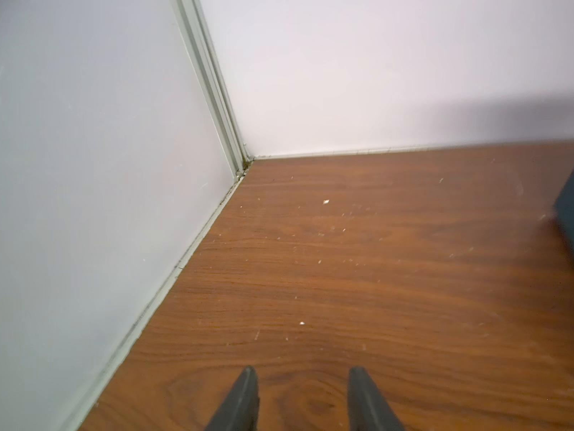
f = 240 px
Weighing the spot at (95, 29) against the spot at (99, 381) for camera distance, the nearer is the spot at (99, 381).
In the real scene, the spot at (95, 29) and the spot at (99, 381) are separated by 33 centimeters, point to point.
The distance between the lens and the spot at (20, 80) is 22 centimeters.
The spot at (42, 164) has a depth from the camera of 22 centimeters.
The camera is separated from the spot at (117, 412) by 20 centimeters.
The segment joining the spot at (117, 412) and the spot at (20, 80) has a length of 26 centimeters.
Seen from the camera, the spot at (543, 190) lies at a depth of 27 centimeters.
